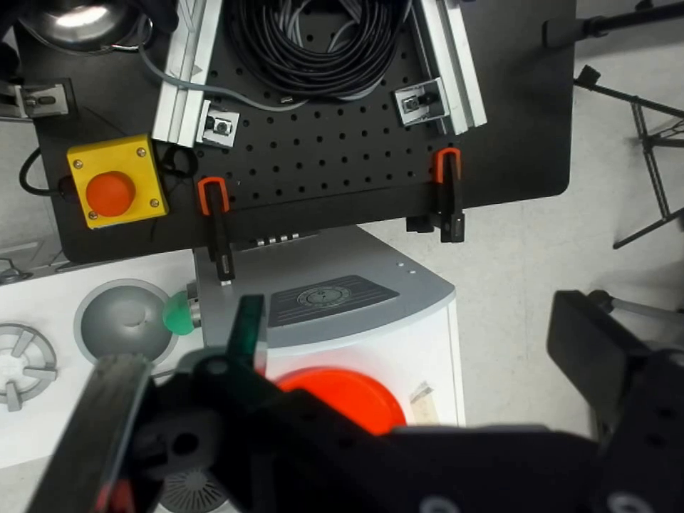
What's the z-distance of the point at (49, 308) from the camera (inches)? 31 in
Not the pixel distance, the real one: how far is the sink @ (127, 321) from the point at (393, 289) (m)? 0.52 m
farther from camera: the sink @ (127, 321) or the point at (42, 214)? the point at (42, 214)
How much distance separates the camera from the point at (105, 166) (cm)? 46 cm
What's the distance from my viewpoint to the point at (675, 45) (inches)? 59 in
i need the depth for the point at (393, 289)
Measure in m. 0.54 m
